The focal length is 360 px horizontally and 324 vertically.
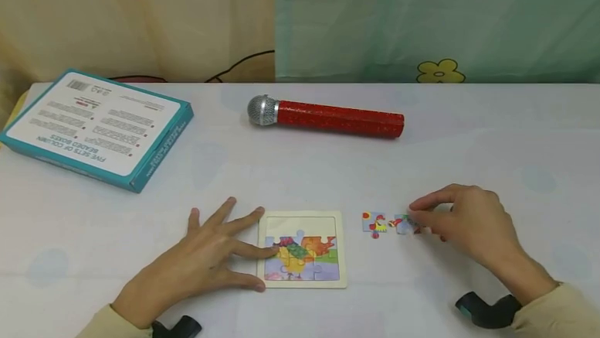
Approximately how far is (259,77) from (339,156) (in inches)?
9.12

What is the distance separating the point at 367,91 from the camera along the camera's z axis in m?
0.605

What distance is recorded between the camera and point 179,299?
356mm

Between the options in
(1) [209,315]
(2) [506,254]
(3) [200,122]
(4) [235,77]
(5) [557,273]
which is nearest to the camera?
(2) [506,254]

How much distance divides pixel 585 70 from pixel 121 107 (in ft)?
2.589

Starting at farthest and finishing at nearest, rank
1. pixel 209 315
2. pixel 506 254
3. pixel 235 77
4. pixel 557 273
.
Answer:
pixel 235 77
pixel 557 273
pixel 209 315
pixel 506 254

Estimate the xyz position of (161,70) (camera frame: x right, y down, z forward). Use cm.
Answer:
(-25.3, -19.9, 64.7)

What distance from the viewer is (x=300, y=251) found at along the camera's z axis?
17.83 inches

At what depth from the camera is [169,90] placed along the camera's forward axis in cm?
61.0

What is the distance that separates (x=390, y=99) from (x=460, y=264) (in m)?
0.295

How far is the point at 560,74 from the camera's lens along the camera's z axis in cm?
67.0

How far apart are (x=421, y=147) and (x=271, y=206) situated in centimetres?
25.1

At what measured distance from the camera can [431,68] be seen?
656 mm

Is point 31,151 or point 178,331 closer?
point 178,331

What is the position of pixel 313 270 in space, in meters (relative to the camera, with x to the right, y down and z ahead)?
(0.016, 0.138, 0.441)

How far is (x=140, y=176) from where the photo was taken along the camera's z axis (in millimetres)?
483

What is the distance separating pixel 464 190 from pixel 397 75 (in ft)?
1.161

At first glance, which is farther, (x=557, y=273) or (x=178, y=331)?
(x=557, y=273)

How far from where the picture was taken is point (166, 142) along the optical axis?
514mm

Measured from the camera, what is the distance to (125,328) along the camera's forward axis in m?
0.319

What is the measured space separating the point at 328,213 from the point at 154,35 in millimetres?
424

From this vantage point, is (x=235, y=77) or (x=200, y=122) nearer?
(x=200, y=122)

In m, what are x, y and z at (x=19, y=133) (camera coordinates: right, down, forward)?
(-0.404, -0.057, 0.498)
